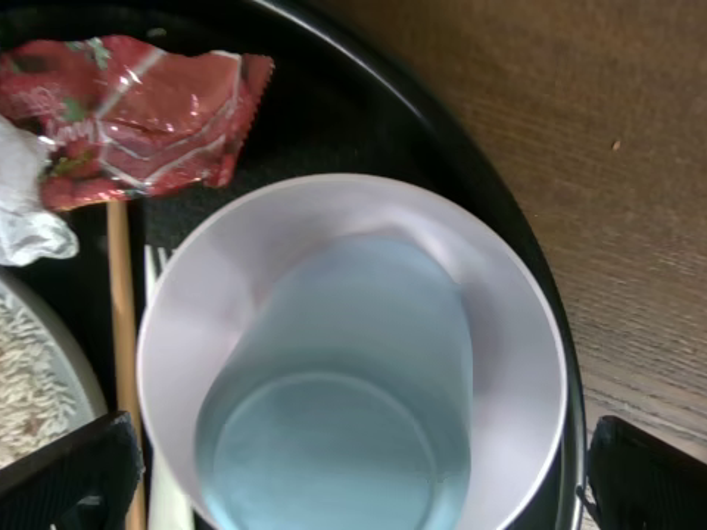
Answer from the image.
(1) Relative to the camera, is pixel <401, 40> farther off than pixel <673, 473>?
Solution: yes
(2) How much further away from here is pixel <25, 181> than pixel <332, 284>, in inches? No need to be exact. Use a full sentence.
Solution: With pixel <332, 284> set to zero depth, pixel <25, 181> sits at 2 inches.
(3) Depth reading at pixel <120, 384>, in inches? No need to be exact. Use a full sentence.
Solution: In camera coordinates, pixel <120, 384> has a depth of 7 inches.
(4) Give the depth of pixel <162, 337> relative to the camera. Give it in inches. No need to be exact. Use a full sentence.
Solution: The camera sees pixel <162, 337> at a depth of 6 inches.
(5) Determine the distance from pixel <673, 473> to pixel <332, 284>. Give it in inches. No need to be exact. Use a full sentence.
Solution: The straight-line distance between pixel <673, 473> and pixel <332, 284> is 3 inches.
(6) Estimate the real-world distance between pixel <120, 384> and pixel <401, 40>. Give it in inches. No need to be exact. Use a full sentence.
Solution: As the crow flies, pixel <120, 384> to pixel <401, 40> is 7 inches.
(7) i need the depth for pixel <700, 352>
Give it in inches. No need to be exact. Use a full sentence.
Solution: Measured from the camera, pixel <700, 352> is 7 inches away.
